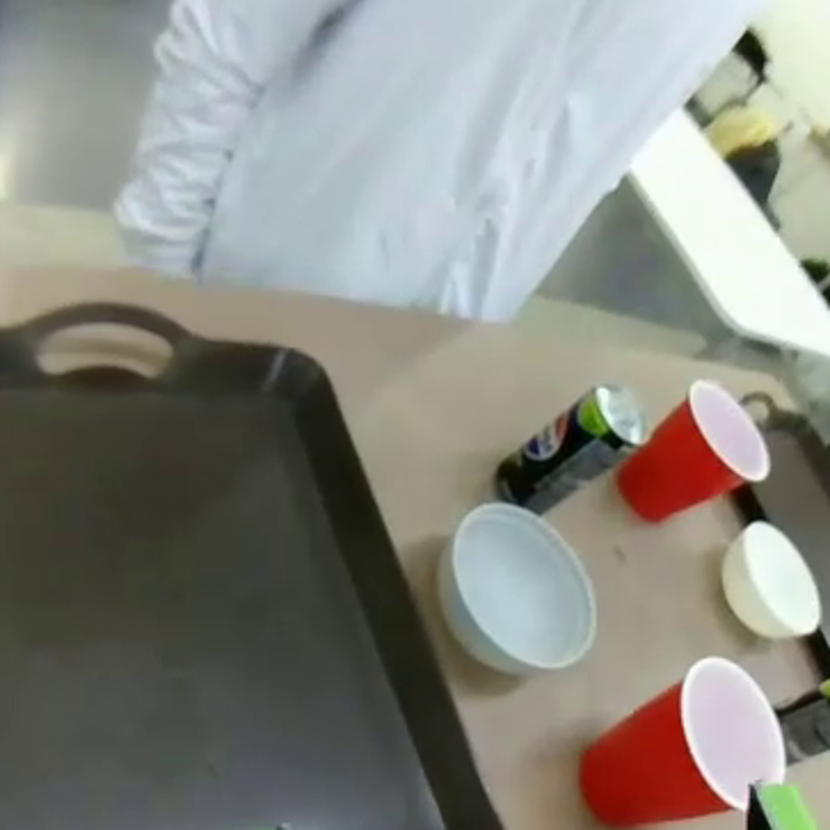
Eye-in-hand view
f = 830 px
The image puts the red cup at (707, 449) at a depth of twenty-six inches.
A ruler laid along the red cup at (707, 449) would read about five inches.
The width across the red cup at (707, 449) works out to three inches.
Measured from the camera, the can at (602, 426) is twenty-one inches away.
